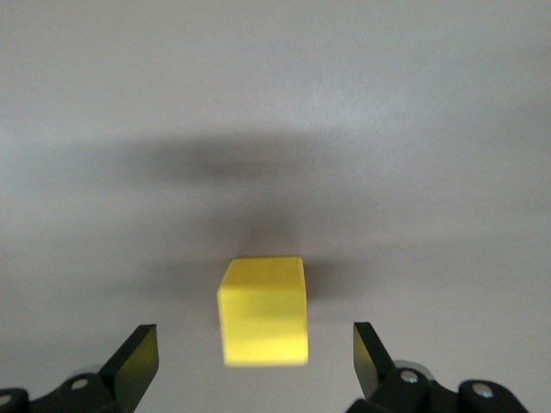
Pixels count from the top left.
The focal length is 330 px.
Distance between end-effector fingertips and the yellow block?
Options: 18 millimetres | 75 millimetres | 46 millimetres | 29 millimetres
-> 29 millimetres
